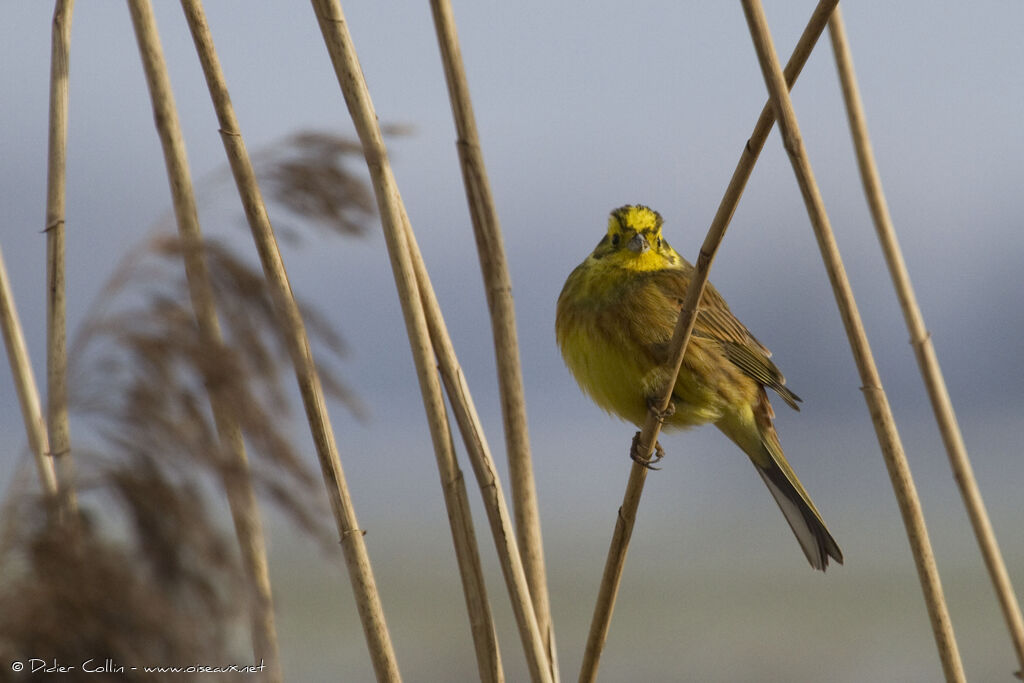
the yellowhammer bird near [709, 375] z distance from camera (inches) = 22.2
